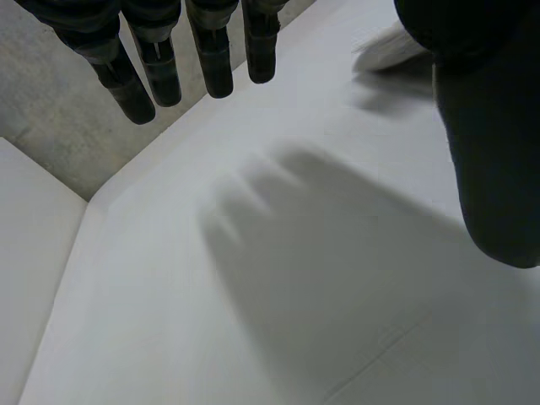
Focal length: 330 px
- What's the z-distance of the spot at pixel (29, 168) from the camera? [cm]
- The spot at pixel (29, 168) sits about 48.7 cm away.
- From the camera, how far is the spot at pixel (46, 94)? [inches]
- About 19.5 in.
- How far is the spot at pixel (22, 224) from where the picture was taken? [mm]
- About 391 mm from the camera.
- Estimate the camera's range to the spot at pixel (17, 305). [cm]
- The depth is 30.9 cm.
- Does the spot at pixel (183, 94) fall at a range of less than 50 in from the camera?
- Yes
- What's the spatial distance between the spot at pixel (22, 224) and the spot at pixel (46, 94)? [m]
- 0.221 m
